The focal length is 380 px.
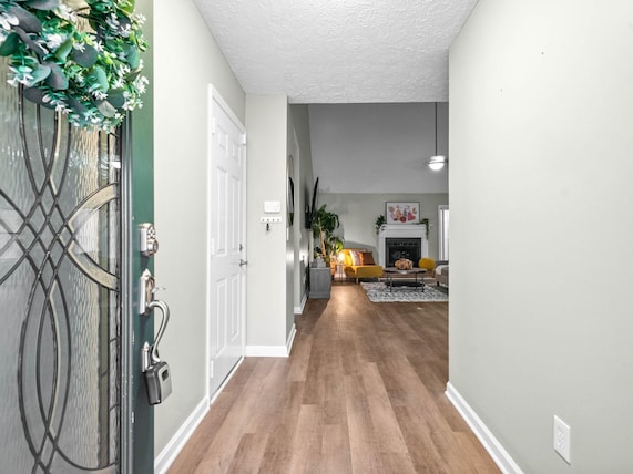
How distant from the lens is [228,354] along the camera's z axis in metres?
2.97

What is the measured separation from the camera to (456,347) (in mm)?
2496

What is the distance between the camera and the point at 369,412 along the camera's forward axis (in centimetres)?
233

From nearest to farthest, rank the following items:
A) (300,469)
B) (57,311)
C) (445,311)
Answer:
1. (57,311)
2. (300,469)
3. (445,311)

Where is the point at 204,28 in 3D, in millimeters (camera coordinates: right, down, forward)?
(-678, -1269, 2327)

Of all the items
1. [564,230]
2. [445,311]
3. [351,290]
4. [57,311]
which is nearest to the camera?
[57,311]

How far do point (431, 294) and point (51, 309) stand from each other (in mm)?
6753

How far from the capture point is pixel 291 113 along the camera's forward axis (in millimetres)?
4295

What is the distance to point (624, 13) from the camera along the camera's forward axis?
1014 mm

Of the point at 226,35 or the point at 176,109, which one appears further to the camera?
the point at 226,35

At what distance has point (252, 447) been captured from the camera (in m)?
1.97

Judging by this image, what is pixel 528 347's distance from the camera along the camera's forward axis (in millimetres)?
1544

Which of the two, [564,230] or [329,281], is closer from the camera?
[564,230]

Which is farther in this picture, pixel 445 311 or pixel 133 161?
pixel 445 311

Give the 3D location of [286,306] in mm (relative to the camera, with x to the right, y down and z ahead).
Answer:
(-277, 648, 3562)

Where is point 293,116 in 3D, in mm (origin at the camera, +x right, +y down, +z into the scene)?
(-289, -1509, 4776)

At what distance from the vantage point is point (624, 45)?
102 centimetres

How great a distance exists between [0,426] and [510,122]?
2.01m

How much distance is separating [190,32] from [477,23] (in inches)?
62.7

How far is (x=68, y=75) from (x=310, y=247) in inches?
291

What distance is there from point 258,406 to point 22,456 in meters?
1.71

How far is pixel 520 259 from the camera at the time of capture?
5.27 feet

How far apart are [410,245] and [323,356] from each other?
7563 mm
